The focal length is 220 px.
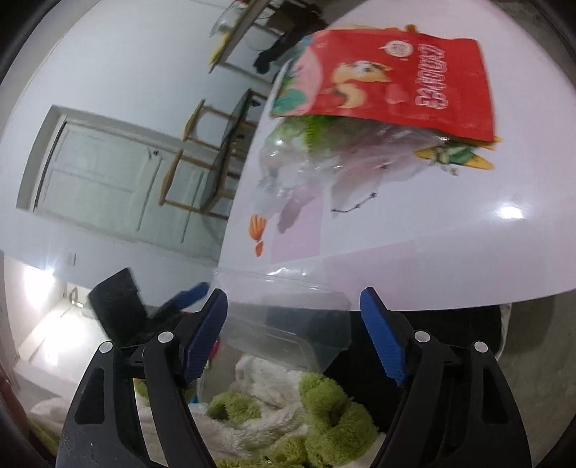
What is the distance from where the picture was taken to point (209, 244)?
1742mm

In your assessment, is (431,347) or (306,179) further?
(306,179)

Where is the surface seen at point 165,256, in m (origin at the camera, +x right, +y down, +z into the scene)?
(-0.988, 0.153, 1.523)

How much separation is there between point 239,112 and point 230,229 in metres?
1.168

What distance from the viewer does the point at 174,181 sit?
4.771ft

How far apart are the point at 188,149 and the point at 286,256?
5.051 feet

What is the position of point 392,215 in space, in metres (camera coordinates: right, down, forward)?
(0.075, -0.016, 0.155)

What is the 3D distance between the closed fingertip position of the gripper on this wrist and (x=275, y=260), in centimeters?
14.8

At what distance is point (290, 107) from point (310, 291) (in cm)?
17.6

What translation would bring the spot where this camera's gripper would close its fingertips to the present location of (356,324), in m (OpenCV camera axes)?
(0.053, 0.038, 0.045)

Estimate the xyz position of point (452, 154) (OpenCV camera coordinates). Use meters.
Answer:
(0.113, -0.058, 0.120)

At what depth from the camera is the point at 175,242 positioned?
5.217 ft

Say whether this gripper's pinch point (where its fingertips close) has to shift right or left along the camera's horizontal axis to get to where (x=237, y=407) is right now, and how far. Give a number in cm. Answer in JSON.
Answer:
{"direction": "left", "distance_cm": 6.9}

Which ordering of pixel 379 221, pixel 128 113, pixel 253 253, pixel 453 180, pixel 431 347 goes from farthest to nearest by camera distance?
pixel 128 113 > pixel 253 253 > pixel 379 221 > pixel 453 180 > pixel 431 347

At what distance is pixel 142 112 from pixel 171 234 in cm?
97.4

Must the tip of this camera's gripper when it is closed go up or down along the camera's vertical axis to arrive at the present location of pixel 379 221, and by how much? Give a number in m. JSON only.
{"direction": "up", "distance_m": 0.048}

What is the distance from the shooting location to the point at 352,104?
0.504 ft

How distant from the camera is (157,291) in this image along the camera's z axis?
1.488 m

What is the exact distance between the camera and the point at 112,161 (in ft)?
3.858

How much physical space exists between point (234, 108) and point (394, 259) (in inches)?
70.99

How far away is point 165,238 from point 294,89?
5.536 ft

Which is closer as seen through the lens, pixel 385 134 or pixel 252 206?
pixel 385 134

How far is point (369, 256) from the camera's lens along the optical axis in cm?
16.4

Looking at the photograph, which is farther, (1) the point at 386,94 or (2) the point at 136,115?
(2) the point at 136,115

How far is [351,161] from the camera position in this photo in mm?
203

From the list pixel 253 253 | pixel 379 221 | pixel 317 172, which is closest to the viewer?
pixel 379 221

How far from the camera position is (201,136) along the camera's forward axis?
55.72 inches
